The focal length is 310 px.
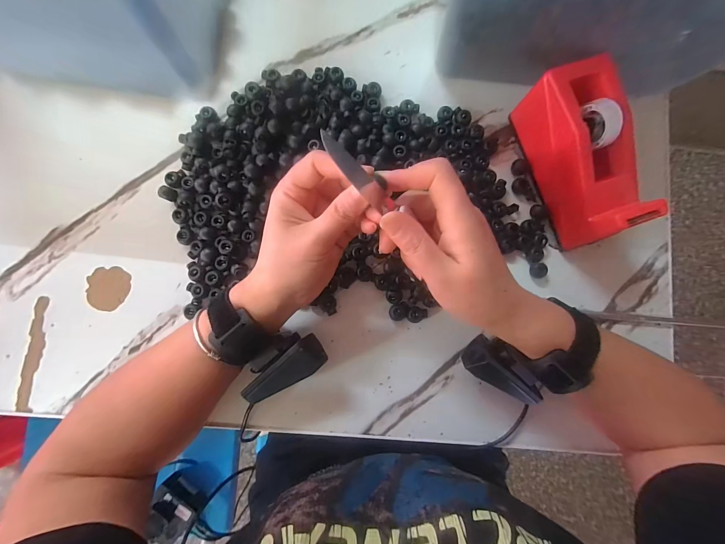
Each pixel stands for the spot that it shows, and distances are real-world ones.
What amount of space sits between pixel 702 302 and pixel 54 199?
63.37 inches

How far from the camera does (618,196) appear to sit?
0.271 m

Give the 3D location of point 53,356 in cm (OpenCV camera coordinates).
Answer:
(-28.3, 7.7, 28.8)

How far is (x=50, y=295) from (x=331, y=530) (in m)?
0.319

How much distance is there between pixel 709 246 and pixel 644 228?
1.127 m

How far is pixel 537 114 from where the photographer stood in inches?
11.05

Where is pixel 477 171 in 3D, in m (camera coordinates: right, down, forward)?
(0.114, -0.100, 0.310)

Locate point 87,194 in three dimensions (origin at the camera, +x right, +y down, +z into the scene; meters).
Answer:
(-0.267, -0.075, 0.304)

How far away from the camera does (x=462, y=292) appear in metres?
0.195

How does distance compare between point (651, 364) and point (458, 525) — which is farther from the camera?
point (651, 364)

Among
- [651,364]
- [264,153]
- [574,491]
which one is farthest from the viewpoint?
[574,491]

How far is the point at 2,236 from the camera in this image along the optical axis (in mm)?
292

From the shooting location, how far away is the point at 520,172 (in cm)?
31.6

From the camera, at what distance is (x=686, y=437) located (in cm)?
22.4

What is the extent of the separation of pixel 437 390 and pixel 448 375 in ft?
0.057

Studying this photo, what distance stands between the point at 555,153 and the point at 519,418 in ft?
0.795

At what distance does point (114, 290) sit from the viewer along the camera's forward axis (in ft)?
0.973

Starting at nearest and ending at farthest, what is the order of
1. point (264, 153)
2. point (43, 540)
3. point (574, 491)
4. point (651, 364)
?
point (43, 540) → point (651, 364) → point (264, 153) → point (574, 491)

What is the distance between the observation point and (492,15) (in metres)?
0.241

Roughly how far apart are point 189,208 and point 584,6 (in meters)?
0.355

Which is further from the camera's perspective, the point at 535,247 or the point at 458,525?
the point at 535,247

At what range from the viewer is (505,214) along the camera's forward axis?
12.16 inches

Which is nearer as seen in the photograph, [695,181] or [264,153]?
[264,153]
